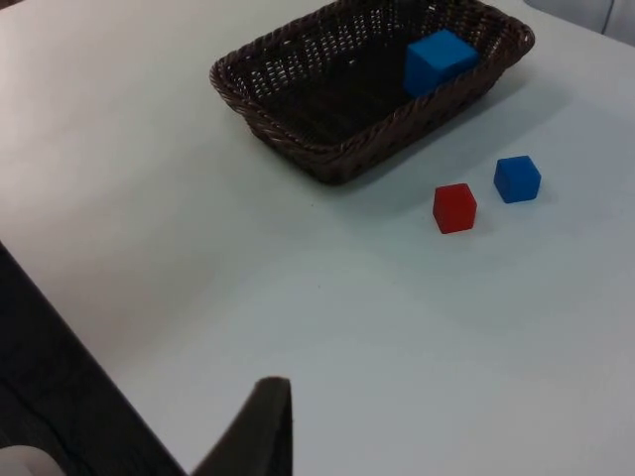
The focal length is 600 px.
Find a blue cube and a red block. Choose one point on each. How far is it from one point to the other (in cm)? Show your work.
Blue cube: pixel (440, 57), depth ~ 58.9 cm
Red block: pixel (454, 203), depth ~ 51.5 cm
Difference in the image plane ~ 14.8 cm
Depth difference = 58.9 - 51.5 = 7.4 cm
Distance = sqrt(difference in the image plane**2 + depth difference**2) = sqrt(14.8**2 + 7.4**2) = 16.5 cm
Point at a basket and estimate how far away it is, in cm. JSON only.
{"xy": [316, 88], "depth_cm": 66.1}
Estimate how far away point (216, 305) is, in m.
0.488
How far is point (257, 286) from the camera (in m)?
0.499
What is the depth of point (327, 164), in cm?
52.1
